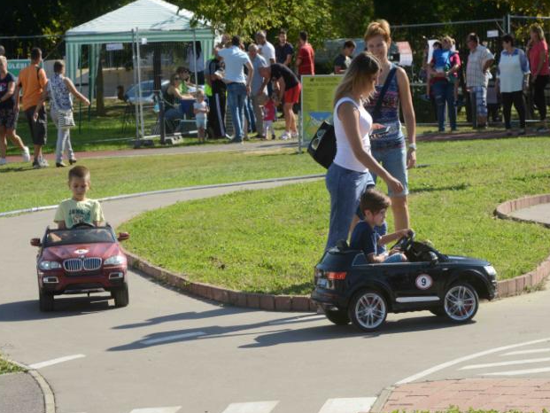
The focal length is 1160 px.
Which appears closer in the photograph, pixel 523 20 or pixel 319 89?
pixel 319 89

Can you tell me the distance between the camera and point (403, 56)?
3035 centimetres

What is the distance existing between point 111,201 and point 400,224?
27.7ft

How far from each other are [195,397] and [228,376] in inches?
21.2

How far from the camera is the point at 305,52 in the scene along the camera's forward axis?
2796 centimetres

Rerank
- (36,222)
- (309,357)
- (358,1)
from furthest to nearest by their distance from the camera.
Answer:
1. (358,1)
2. (36,222)
3. (309,357)

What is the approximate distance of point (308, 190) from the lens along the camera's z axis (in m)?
16.4

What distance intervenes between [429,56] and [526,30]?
2930mm

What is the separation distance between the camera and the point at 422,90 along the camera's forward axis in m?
30.6

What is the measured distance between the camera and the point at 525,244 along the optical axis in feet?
37.8

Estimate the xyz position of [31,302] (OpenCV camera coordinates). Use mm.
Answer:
(-2368, 934, 11245)

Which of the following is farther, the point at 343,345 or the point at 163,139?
the point at 163,139

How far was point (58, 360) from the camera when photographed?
866 centimetres

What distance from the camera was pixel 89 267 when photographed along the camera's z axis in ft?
34.7

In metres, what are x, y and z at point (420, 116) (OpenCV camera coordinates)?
(3.87, -2.40, 30.84)

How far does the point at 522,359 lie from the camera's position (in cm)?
747

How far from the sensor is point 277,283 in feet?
34.2

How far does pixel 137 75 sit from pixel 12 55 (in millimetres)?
9964

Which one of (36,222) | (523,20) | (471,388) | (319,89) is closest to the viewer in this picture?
(471,388)

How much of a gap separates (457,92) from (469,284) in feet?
65.9

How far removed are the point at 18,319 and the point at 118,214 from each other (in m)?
5.78

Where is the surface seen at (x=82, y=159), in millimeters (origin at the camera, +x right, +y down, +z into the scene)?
(-4334, -1068, 26092)

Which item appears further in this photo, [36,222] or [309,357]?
[36,222]
